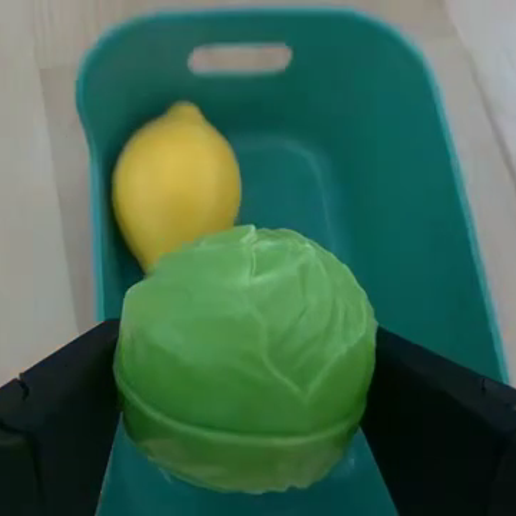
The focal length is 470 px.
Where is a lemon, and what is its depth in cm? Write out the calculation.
Position in the image: (175, 172)
Edge pixels: (115, 212), (231, 150)
Span in pixels = √((231 - 115)² + (212 - 150)²) = 132 px
Real span ≈ 4.3 cm
Distance = focal length · real span / span in pixels = 470 · 4.3 / 132 = 15.3 cm
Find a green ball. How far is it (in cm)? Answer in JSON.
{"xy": [245, 357], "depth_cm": 7.0}
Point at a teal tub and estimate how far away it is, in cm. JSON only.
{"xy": [331, 122], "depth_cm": 17.2}
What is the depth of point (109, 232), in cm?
14.9
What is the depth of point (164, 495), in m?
0.15
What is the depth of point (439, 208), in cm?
12.8
